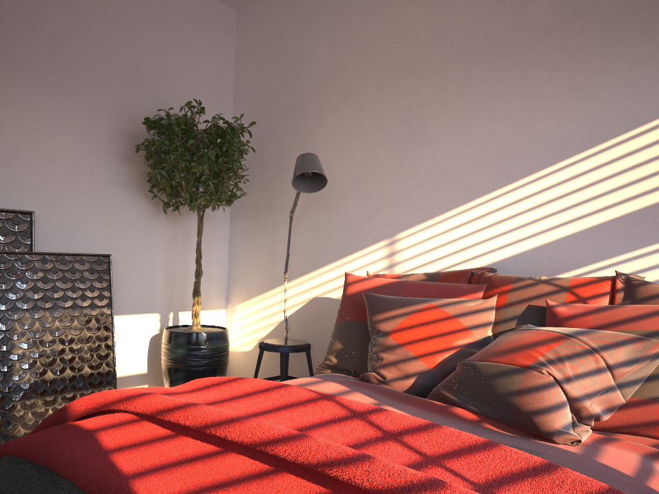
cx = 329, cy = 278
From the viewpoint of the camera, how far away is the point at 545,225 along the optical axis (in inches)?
113

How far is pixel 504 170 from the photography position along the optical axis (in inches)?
118

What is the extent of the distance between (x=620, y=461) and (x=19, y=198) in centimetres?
319

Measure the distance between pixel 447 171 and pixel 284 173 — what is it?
1.28m

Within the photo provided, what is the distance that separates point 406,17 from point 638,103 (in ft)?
4.75

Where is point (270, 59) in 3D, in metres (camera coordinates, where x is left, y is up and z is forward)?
(0.43, 1.58, 4.12)

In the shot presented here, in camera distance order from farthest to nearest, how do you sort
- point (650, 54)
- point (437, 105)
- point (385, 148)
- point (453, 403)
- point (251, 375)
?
point (251, 375) → point (385, 148) → point (437, 105) → point (650, 54) → point (453, 403)

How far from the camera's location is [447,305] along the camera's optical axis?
100 inches

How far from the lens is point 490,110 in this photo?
10.0 feet

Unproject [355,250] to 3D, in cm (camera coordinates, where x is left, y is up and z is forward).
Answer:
(-17, 18, 363)

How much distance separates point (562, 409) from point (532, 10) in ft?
7.01

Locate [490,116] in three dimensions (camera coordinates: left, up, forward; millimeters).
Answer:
(-861, 866, 3054)

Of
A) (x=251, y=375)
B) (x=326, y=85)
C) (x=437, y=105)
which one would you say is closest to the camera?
(x=437, y=105)

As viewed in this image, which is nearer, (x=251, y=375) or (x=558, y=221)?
(x=558, y=221)

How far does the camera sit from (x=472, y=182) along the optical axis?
3.12 m

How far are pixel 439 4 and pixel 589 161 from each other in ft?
4.22

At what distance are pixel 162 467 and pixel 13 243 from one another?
2.28 metres

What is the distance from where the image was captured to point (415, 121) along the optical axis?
335 cm

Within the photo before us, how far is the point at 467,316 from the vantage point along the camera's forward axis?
247cm

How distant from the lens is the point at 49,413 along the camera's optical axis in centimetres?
314

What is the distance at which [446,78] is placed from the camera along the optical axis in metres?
3.22

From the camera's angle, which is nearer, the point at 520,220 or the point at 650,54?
the point at 650,54

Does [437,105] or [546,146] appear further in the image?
[437,105]
